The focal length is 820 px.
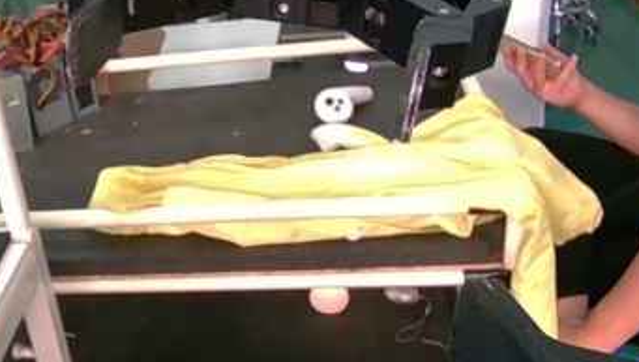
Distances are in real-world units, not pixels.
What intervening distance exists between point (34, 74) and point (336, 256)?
78.5cm

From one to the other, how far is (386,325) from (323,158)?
42.2 cm

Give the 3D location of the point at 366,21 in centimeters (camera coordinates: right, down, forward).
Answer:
(1.5, -5.7, 31.5)

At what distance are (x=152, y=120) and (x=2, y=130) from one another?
86.1 centimetres

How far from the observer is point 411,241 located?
45.18 inches

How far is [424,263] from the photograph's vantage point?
1112 mm

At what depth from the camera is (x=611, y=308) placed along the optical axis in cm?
130.7

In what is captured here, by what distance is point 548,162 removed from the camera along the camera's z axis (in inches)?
48.75

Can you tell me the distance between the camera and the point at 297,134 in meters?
1.496

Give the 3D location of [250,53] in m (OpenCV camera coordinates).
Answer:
(-0.157, -0.276, 1.825)

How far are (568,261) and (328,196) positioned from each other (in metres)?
0.421

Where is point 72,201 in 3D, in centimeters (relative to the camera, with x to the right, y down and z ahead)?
(-39.6, 3.1, 127.1)

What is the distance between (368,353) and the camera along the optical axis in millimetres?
1506

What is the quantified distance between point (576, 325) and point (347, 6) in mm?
1146

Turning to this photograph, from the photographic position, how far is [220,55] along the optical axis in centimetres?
181.3

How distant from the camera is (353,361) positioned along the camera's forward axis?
4.916ft

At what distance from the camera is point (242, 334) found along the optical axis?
4.970 feet

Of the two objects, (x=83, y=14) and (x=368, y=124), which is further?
(x=368, y=124)

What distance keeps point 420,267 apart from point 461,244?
78 millimetres

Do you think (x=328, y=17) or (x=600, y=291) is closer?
(x=328, y=17)
